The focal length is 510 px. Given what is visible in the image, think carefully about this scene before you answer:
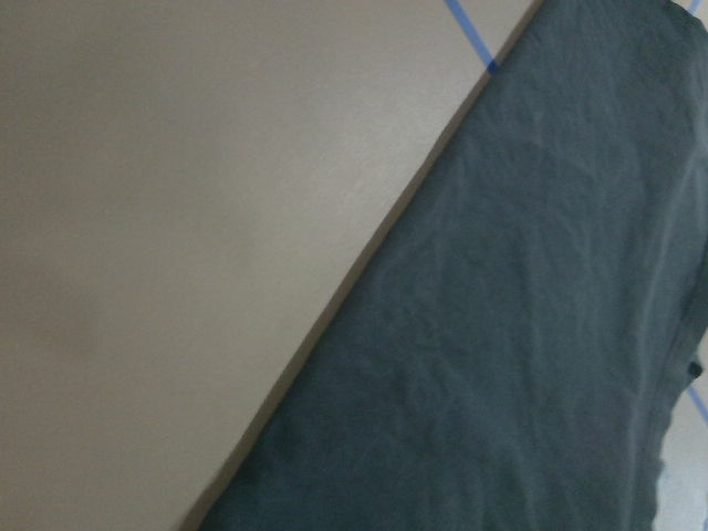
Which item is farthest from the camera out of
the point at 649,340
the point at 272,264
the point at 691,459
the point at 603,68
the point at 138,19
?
the point at 691,459

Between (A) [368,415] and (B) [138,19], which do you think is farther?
(A) [368,415]

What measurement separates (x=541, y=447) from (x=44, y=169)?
0.35 metres

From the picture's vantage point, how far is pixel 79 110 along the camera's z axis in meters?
0.20

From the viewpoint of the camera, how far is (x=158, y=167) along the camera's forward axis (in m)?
0.22

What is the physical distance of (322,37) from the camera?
26.2cm

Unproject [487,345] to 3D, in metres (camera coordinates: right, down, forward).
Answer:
(0.086, 0.050, 0.335)

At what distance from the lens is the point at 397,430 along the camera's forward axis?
28.8 centimetres

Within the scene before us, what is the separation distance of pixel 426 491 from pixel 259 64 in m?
0.25

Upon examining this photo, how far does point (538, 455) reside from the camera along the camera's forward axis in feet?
1.21

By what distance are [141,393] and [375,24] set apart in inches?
8.69

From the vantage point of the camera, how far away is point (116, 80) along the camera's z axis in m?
0.21

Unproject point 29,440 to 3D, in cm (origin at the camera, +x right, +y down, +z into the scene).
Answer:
(-12.2, 6.5, 19.3)

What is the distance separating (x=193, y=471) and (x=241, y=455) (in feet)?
0.08

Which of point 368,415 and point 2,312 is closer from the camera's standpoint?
point 2,312

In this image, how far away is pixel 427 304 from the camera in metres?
0.30

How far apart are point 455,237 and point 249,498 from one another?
18.4 cm

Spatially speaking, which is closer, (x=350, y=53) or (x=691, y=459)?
(x=350, y=53)

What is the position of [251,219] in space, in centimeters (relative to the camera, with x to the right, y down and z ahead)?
(-4.8, -2.3, 24.2)

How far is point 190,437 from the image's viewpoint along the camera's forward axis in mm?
228

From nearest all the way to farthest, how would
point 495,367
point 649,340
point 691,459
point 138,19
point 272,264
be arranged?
point 138,19, point 272,264, point 495,367, point 649,340, point 691,459

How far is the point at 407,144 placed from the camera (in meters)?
0.30

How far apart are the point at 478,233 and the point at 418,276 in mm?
58
